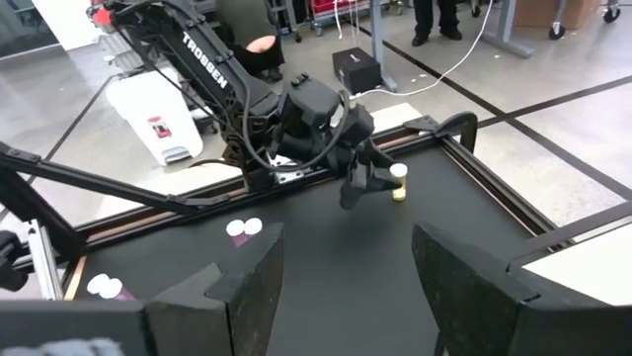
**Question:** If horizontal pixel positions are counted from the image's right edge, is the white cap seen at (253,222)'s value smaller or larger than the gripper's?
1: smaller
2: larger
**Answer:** 2

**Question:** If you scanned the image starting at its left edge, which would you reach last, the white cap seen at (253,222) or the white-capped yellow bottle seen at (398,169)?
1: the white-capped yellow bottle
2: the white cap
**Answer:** 1

